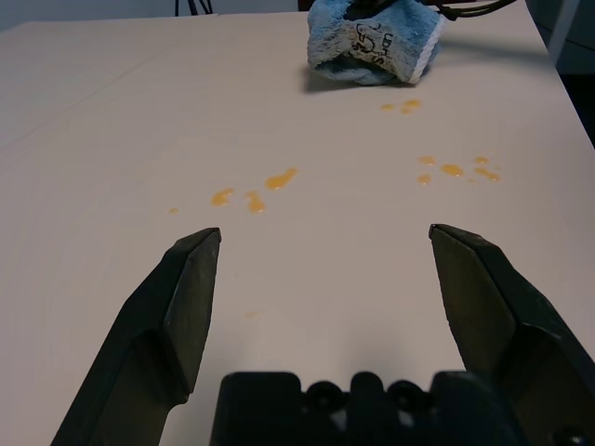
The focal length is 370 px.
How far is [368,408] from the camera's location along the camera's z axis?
2.38 inches

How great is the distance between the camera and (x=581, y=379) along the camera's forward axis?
0.067 meters

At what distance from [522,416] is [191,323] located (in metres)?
0.079

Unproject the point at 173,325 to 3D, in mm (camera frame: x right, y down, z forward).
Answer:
(-27, 22, 80)

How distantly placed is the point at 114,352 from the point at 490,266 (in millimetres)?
88

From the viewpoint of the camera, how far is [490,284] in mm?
89

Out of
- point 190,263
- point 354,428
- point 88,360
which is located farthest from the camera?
point 88,360

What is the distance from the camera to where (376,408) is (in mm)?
60

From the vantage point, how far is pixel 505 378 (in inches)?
3.33

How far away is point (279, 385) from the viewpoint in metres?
0.065

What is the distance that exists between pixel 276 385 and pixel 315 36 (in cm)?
39.9

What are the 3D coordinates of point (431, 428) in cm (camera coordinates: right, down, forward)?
(2.1, 3.2, 5.7)

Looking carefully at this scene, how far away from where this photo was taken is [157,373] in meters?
0.079

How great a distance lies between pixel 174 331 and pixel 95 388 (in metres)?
0.019

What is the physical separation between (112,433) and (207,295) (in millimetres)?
46

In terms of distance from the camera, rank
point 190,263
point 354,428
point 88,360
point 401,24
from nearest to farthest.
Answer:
point 354,428 < point 190,263 < point 88,360 < point 401,24

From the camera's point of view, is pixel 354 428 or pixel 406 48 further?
pixel 406 48

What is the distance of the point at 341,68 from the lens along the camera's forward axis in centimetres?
40.8

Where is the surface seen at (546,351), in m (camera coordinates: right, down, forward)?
(0.051, 0.026, 0.075)

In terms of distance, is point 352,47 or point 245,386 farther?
point 352,47

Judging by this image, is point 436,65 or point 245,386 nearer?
point 245,386

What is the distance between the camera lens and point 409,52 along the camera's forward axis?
377mm

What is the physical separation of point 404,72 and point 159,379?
0.394 m
